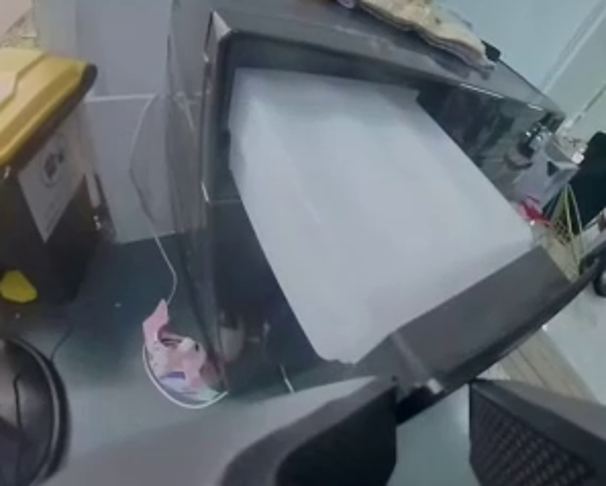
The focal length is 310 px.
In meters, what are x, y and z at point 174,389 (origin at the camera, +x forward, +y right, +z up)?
(0.701, -0.307, -0.322)

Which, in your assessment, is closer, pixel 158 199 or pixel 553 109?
pixel 553 109

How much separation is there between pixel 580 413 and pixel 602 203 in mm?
2986

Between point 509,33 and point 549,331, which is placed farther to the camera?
point 549,331

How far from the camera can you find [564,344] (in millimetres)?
1466

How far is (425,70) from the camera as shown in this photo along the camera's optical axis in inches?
9.17

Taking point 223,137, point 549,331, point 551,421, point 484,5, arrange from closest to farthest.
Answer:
1. point 551,421
2. point 223,137
3. point 484,5
4. point 549,331

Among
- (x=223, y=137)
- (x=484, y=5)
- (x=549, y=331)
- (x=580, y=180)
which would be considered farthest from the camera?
(x=580, y=180)

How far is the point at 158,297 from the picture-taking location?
3.118 feet

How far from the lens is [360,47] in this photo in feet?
0.708

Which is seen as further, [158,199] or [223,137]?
[158,199]

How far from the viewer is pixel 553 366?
1.376 meters

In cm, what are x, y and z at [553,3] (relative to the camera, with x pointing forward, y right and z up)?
(91.4, 110.8, 124.0)

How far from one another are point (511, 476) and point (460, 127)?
0.334 m

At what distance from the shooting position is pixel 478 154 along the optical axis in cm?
35.6

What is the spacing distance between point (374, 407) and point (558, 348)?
2176 mm

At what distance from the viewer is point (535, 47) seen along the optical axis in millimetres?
1156

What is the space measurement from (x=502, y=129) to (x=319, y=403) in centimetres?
41.0

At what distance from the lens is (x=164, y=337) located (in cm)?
70.8

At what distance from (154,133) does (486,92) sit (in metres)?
0.765

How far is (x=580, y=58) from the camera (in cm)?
154.9

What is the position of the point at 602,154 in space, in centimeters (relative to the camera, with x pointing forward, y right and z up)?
(169.6, 247.3, 79.7)

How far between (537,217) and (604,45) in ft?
6.836
